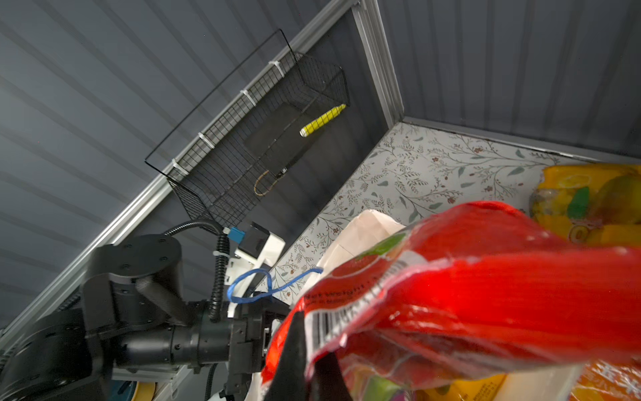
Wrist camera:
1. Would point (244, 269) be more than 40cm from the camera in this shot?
no
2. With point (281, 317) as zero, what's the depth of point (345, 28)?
31.4cm
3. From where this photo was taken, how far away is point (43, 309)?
42.3cm
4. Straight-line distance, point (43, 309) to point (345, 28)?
85.4cm
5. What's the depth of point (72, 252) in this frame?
43.1cm
